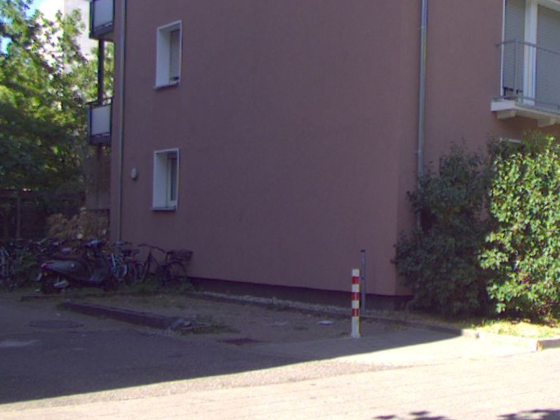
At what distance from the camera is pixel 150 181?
2074 centimetres

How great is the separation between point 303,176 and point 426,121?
274 cm

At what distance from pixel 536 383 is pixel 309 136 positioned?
8.47m

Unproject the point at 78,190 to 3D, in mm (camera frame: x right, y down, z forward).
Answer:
(-6016, -560, 26510)

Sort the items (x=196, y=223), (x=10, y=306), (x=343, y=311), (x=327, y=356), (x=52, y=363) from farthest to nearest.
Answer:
(x=196, y=223) > (x=10, y=306) > (x=343, y=311) > (x=327, y=356) > (x=52, y=363)

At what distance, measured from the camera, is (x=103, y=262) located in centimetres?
1831

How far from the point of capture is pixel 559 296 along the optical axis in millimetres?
12992

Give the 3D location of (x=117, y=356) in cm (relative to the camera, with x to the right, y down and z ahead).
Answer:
(-182, 159, 982)

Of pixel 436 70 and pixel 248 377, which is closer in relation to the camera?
pixel 248 377

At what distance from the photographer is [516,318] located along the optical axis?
42.8ft

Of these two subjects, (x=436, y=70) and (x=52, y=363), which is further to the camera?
(x=436, y=70)

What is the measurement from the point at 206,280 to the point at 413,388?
1114cm

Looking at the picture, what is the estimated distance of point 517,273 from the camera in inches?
515

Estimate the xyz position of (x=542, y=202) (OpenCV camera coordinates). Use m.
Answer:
(3.85, -0.11, 12.44)

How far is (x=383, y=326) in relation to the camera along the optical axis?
13.0 m

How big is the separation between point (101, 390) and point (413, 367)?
3458mm

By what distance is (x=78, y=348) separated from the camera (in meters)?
10.4

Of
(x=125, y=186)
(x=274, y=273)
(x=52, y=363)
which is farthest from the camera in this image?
(x=125, y=186)

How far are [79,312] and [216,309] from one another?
2272 millimetres

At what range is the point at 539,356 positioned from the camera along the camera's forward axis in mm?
10308

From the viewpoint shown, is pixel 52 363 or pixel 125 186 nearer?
pixel 52 363

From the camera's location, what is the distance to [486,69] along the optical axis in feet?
51.1

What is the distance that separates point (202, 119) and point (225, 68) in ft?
4.22
